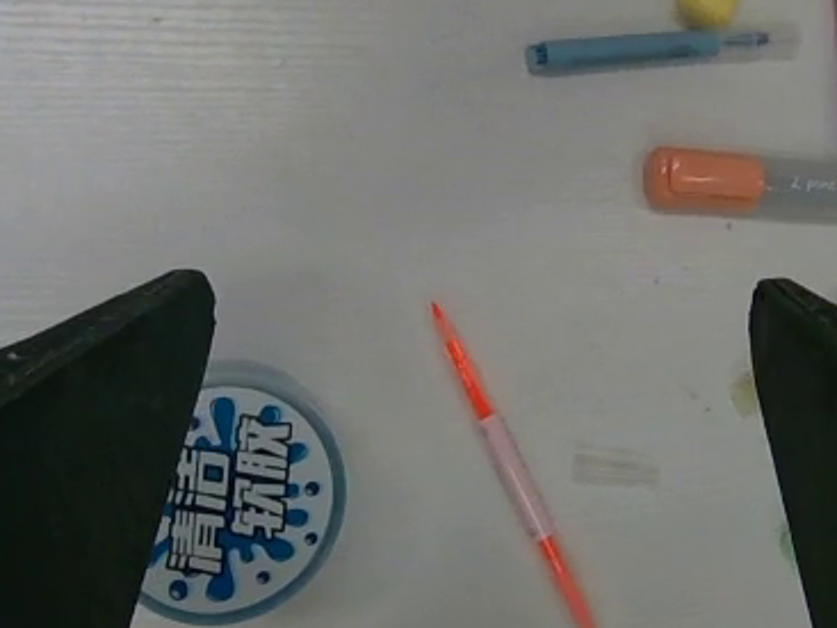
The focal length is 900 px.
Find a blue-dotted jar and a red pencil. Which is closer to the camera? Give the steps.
Blue-dotted jar: at (245, 508), depth ≈ 23.3 cm
Red pencil: at (514, 469), depth ≈ 32.0 cm
Depths: 23.3 < 32.0
Answer: blue-dotted jar
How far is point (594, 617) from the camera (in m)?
0.325
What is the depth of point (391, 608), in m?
0.306
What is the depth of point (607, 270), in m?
0.343
